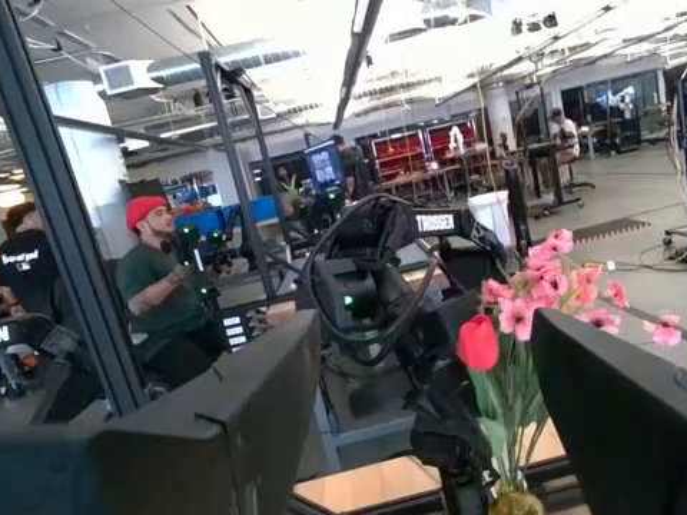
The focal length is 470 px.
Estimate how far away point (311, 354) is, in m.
0.095
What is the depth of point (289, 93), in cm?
474.0
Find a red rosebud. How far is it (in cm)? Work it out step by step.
Pixel: (478, 344)
Opposite edges: (478, 314), (478, 371)
Span in the image = 371 - 314 = 57 px
True span: about 5.6 cm
Distance = focal length * true span / span in the image = 470 * 5.6 / 57 = 46.2 cm
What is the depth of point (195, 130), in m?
4.638
